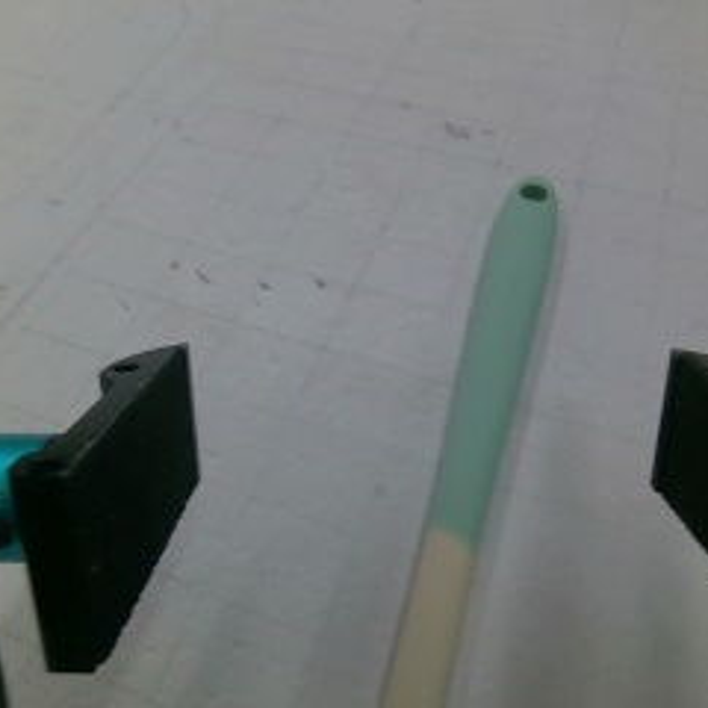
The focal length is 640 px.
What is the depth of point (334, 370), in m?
0.15
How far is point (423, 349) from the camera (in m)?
0.15
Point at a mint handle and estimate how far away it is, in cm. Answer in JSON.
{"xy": [491, 370], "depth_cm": 14.5}
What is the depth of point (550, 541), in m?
0.12
